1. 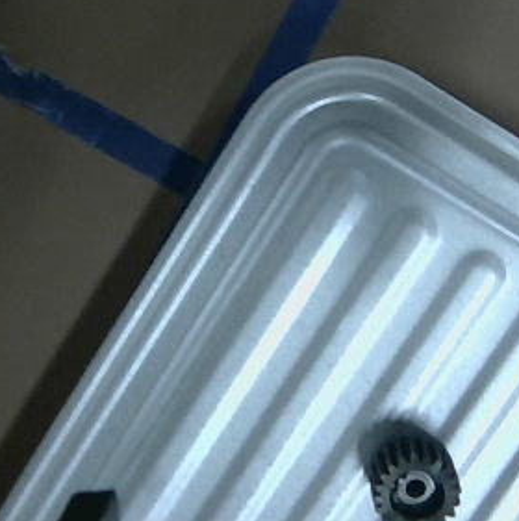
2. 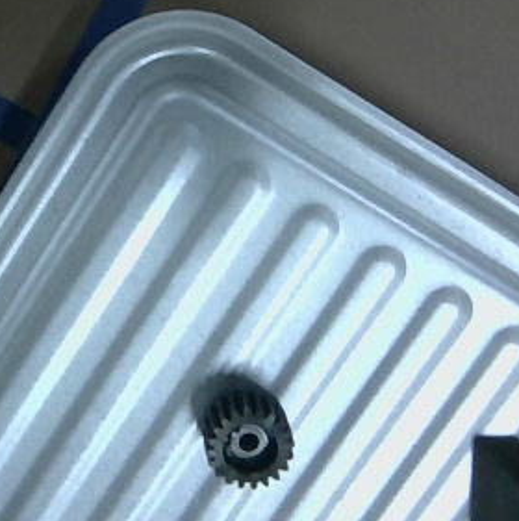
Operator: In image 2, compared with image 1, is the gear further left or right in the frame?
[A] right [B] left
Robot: [B]
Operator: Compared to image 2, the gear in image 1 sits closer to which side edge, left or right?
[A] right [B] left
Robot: [A]
